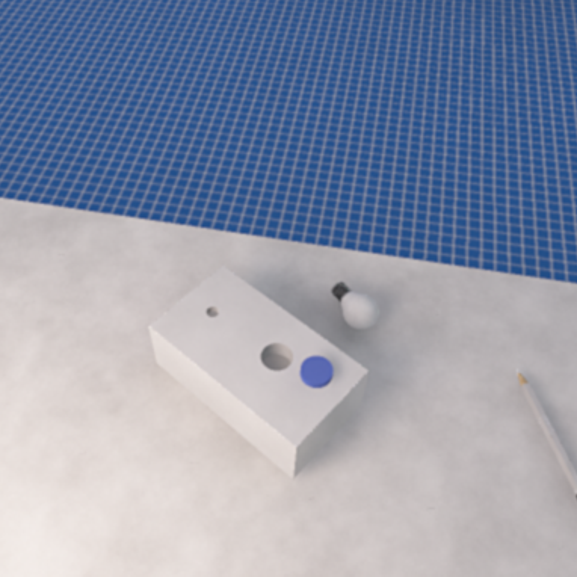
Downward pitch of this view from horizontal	52°
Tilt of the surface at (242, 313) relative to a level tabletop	0°
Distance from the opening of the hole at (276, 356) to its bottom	0.8 inches
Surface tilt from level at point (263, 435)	90°
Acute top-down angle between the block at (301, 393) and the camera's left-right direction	41°
